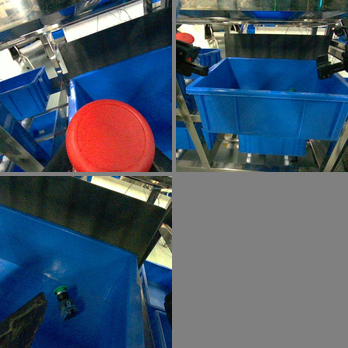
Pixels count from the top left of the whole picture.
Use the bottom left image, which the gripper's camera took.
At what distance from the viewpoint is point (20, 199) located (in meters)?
0.351

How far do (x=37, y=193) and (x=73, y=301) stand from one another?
10.55 inches

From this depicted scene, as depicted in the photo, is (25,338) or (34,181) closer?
(25,338)

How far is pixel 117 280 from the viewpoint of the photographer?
34.1cm

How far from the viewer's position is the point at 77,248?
34.8cm

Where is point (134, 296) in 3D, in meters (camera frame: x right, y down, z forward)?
(0.075, 0.052, 0.217)

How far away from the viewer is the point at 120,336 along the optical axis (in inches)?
7.02

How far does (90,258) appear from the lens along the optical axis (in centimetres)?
35.0

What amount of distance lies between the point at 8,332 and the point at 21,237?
1.162 feet

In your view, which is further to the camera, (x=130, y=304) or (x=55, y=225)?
(x=55, y=225)

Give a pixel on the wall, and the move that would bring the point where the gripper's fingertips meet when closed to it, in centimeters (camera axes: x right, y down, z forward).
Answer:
(135,312), offset (5.3, 4.4, 9.0)

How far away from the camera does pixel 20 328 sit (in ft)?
0.230

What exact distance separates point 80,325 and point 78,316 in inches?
0.97

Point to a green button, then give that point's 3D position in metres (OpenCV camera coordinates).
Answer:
[64,302], at (-0.052, 0.098, 0.353)

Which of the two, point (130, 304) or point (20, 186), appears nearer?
point (130, 304)

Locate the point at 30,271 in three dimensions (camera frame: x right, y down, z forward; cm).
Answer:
(-16.3, 2.9, 43.5)

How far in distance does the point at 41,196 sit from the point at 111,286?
0.272 m

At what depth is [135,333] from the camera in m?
0.165

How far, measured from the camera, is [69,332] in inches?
12.66
